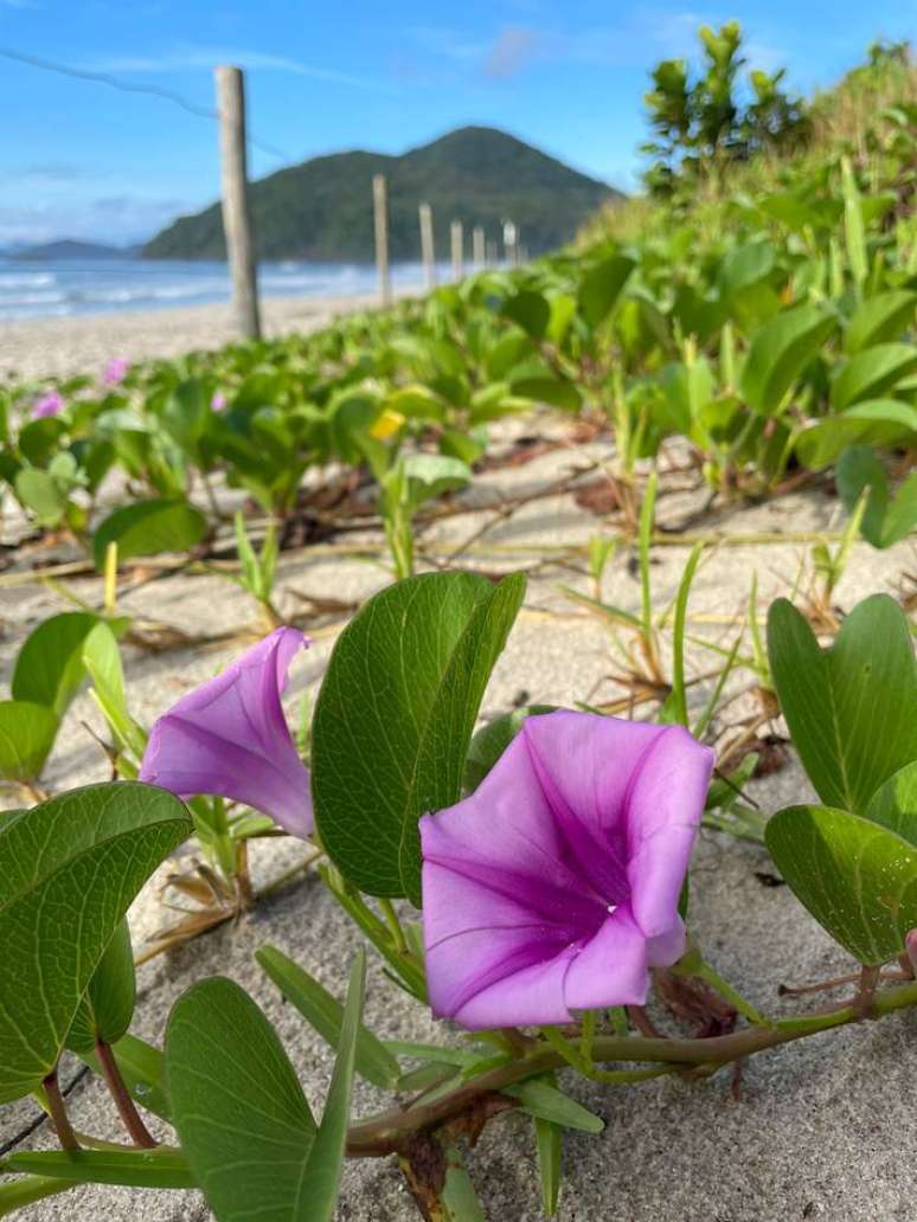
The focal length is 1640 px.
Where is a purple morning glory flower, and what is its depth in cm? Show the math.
Position in the image: (563, 870)
Edge pixels: (457, 1020), (662, 726)
Size in the image = √((662 - 457)² + (1020 - 726)²) = 358 px
Real size ≈ 6.5 cm
Distance from the camera = focal length × real size / size in the image = 1640 × 6.5 / 358 = 29.8 cm
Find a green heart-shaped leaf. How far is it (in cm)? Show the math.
Position in the image: (403, 718)
Edge pixels: (348, 876), (454, 573)
Size in the image = √((454 - 348)² + (876 - 573)²) = 321 px
Real size ≈ 6.5 cm
Distance from the camera = focal length × real size / size in the image = 1640 × 6.5 / 321 = 33.2 cm
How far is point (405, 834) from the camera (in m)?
0.329
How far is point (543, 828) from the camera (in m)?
0.306
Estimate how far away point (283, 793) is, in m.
0.356
